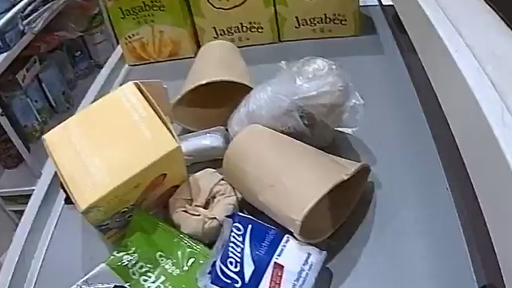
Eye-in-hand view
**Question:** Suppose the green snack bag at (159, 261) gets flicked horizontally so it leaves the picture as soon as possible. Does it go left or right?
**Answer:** Left

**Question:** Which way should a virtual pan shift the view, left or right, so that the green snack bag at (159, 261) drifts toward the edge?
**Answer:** Right

